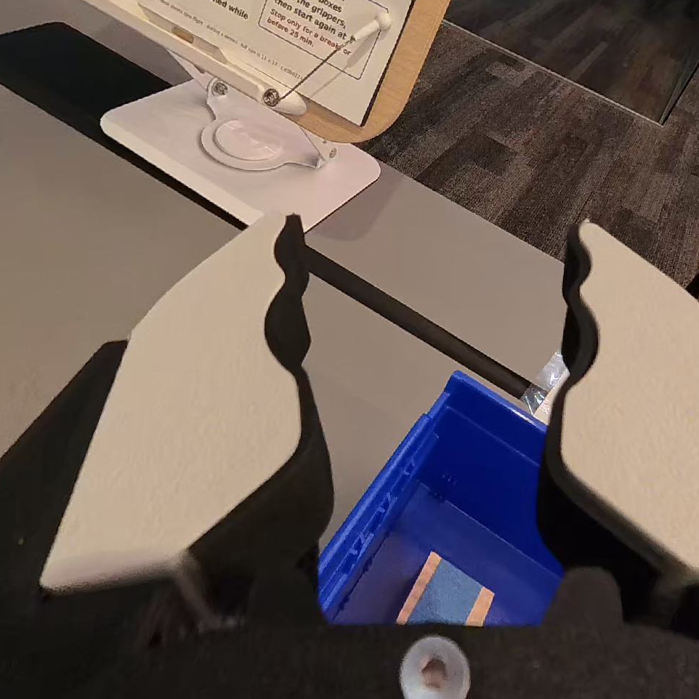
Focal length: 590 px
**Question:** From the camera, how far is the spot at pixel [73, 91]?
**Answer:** 57.2cm.

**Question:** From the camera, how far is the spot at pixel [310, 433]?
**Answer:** 7.8cm.

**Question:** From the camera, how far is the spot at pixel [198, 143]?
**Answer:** 55.1cm.

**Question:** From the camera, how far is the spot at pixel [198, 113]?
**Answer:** 57.9cm.

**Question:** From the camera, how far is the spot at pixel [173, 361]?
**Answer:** 9.1cm.

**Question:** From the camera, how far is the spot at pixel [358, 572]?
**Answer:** 32.4cm.

